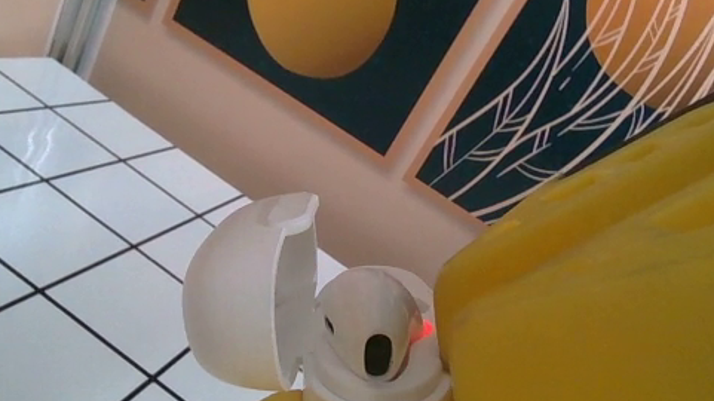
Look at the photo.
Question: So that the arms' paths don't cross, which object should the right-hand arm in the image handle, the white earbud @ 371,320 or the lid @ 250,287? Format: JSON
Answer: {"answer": "the white earbud"}

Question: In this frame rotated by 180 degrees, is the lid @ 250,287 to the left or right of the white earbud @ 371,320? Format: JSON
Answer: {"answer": "right"}

